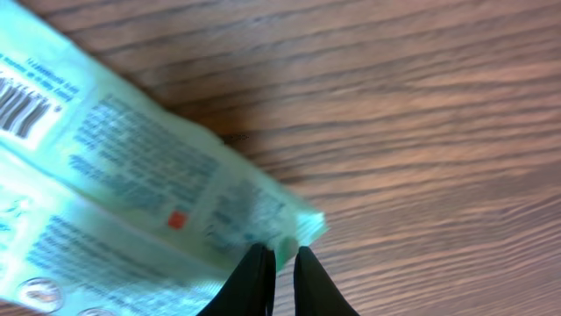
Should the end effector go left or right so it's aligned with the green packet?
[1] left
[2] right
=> [1] left
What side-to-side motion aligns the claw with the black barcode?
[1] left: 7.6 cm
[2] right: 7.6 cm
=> [1] left: 7.6 cm
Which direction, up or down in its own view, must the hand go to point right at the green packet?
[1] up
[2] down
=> [1] up
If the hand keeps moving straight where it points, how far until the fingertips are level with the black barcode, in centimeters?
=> 1.2 cm
